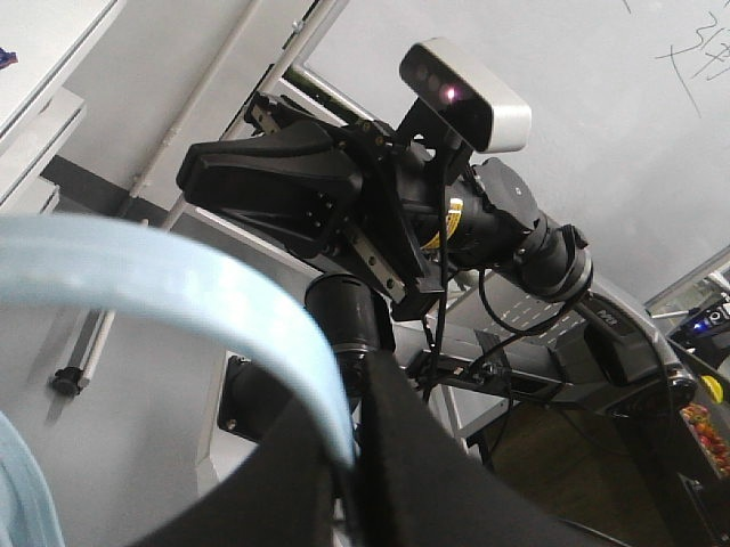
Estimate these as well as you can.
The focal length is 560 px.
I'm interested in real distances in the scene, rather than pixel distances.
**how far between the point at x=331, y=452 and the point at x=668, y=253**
~151.6 centimetres

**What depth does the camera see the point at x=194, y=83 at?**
~136.5 centimetres

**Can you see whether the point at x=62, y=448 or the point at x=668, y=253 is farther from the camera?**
the point at x=668, y=253

